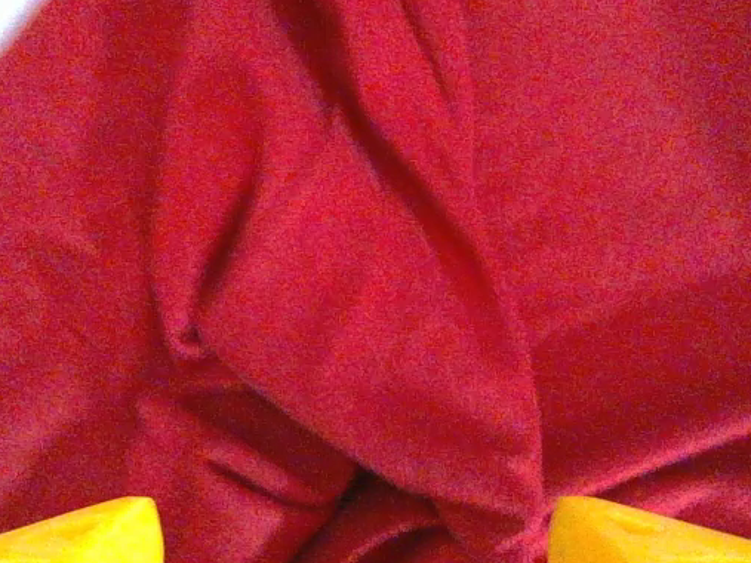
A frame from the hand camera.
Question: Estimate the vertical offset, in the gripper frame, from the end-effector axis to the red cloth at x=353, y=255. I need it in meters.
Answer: Shift 0.021 meters up.

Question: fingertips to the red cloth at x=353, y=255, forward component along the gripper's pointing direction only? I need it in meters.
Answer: The red cloth at x=353, y=255: 0.068 meters.

